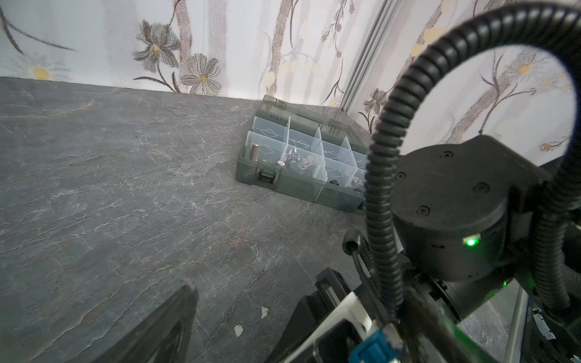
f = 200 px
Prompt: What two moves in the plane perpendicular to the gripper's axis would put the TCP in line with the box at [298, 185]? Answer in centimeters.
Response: 0.5 right, then 7.3 down

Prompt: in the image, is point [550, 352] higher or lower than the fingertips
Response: lower

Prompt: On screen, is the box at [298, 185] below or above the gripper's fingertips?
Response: above

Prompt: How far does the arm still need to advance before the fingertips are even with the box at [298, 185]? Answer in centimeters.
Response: 23.3

